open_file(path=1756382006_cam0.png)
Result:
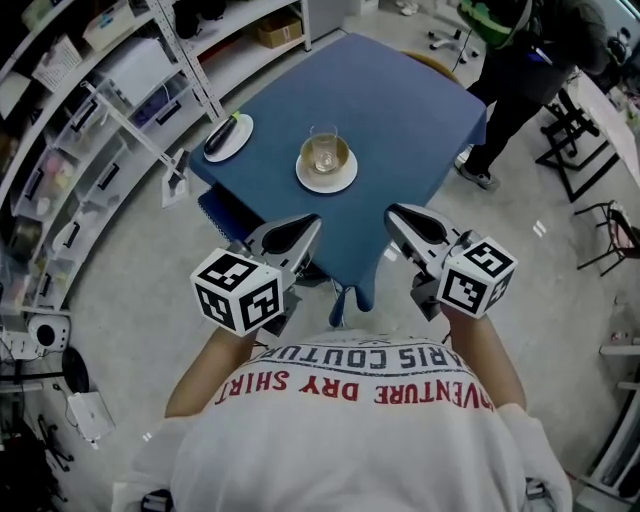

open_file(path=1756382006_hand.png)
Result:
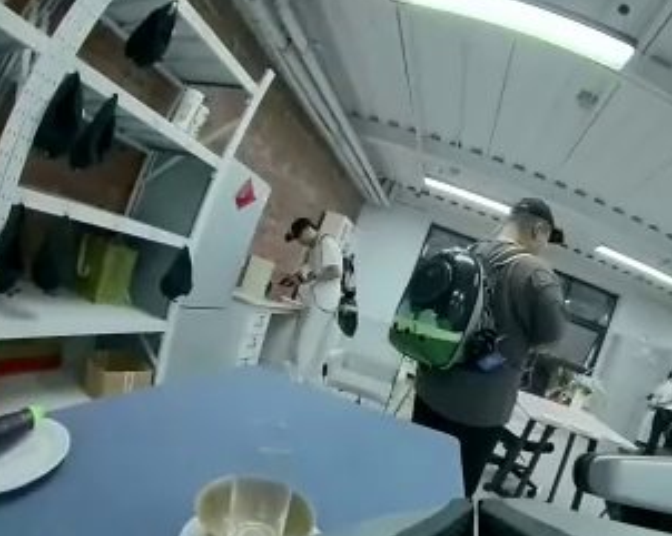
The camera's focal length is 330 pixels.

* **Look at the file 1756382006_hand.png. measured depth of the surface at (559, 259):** 4.0 m.
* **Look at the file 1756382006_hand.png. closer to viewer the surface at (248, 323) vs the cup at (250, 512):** The cup at (250, 512).
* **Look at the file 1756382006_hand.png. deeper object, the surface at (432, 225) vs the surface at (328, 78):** The surface at (432, 225).
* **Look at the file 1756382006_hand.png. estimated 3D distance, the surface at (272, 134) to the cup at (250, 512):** 3.2 m.
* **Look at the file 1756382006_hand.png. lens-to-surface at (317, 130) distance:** 3.7 m.
